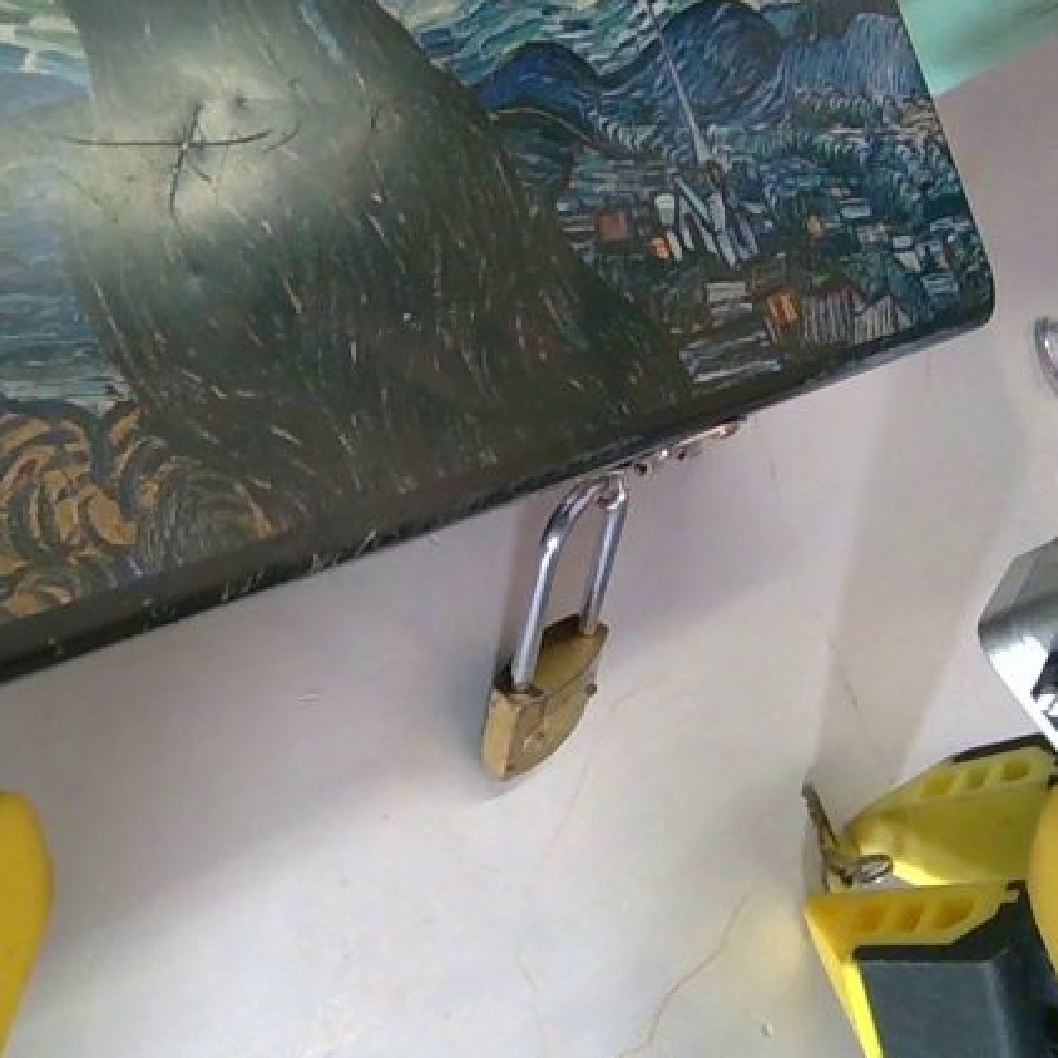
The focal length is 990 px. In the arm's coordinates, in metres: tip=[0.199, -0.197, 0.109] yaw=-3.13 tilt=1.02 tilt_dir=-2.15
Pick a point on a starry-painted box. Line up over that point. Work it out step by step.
Starry-painted box: at (344, 199)
Where the gripper would land: (143, 833)
Error right in the image: about -0.018 m (as if seen from straight overhead; perspective puts the point's pixel right of the landing spot)
Error up in the image: about 0.068 m
Image right, in the arm's axes = (cos(yaw), sin(yaw)) = (cos(-3.13), sin(-3.13)) = (-1.000, -0.012)
Image up, in the arm's axes = (-sin(yaw), cos(yaw)) = (0.012, -1.000)
Move = error right * image right + error up * image up = -0.018 * (-1.000, -0.012) + 0.068 * (0.012, -1.000) = (0.019, -0.068) m
New position = tip + move = (0.199, -0.197) + (0.019, -0.068) = (0.218, -0.265) m
Distance to move = sqrt(0.019^2 + (-0.068)^2) = 0.071 m
Lined up before the move (within 0.02 m)? 0.071 >= 0.02, so no
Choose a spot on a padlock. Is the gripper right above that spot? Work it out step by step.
Padlock: at (547, 713)
Where the gripper would land: (143, 833)
Error right in the image: about 0.072 m
Error up in the image: about 0.021 m
Image right, in the arm's axes = (cos(yaw), sin(yaw)) = (cos(-3.13), sin(-3.13)) = (-1.000, -0.012)
Image up, in the arm's axes = (-sin(yaw), cos(yaw)) = (0.012, -1.000)
Move = error right * image right + error up * image up = 0.072 * (-1.000, -0.012) + 0.021 * (0.012, -1.000) = (-0.072, -0.022) m
New position = tip + move = (0.199, -0.197) + (-0.072, -0.022) = (0.127, -0.219) m
Distance to move = sqrt((-0.072)^2 + (-0.022)^2) = 0.075 m
Lined up (within 0.02 m)? 0.075 >= 0.02, so no
